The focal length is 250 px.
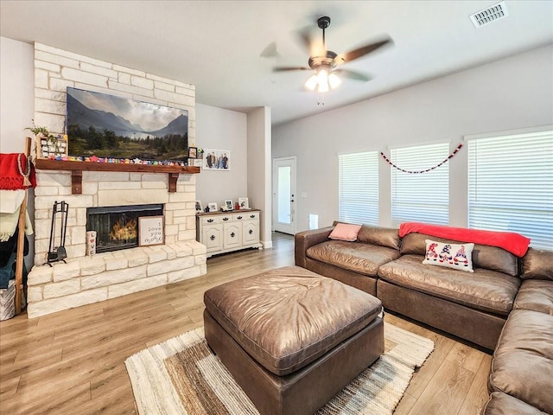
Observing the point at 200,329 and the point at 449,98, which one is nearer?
the point at 200,329

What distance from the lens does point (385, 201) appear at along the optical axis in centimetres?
462

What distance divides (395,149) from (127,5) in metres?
4.13

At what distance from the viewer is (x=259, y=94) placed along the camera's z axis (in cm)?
448

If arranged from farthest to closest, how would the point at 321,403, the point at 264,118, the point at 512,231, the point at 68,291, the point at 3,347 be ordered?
the point at 264,118, the point at 512,231, the point at 68,291, the point at 3,347, the point at 321,403

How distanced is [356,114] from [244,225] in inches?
122

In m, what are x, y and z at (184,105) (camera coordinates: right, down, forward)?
(-1.48, -1.64, 4.05)

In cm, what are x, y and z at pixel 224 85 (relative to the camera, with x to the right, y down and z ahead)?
(-84, -197, 406)

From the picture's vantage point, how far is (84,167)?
9.94 ft

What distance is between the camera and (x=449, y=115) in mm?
3758

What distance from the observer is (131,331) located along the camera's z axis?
2338mm

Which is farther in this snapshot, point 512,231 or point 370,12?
point 512,231

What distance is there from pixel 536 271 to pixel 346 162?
341 centimetres

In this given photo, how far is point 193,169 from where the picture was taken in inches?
155

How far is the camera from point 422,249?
301cm

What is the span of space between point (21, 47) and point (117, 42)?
1.17 m

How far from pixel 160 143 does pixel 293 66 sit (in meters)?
2.19

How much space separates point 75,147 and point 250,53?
7.96 ft

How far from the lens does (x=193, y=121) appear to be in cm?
416

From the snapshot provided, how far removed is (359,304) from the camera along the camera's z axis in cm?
178

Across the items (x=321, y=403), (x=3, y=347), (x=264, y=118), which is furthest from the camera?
(x=264, y=118)

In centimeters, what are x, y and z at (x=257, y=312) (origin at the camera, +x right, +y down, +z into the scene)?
(-13, 68, 164)

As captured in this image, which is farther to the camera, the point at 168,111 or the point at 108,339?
the point at 168,111
